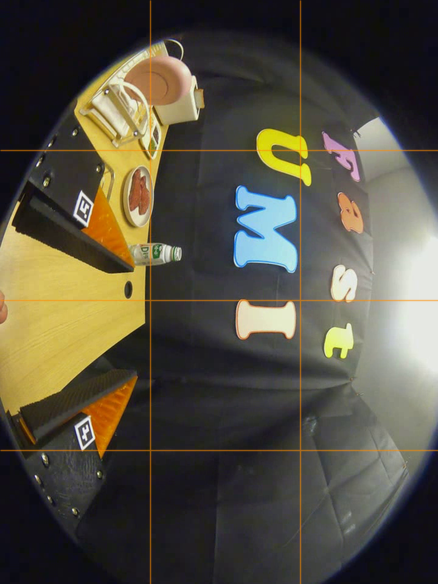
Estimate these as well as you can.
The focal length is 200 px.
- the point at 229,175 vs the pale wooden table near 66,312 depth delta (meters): 0.51
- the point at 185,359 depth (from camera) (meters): 0.80
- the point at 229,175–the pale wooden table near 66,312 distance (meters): 0.82
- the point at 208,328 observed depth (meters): 0.80
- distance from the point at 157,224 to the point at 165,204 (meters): 0.10
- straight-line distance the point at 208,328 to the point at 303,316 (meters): 0.49
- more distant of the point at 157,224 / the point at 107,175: point at 157,224
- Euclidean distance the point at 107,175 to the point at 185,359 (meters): 0.75
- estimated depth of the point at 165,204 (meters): 0.75
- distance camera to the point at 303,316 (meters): 0.82
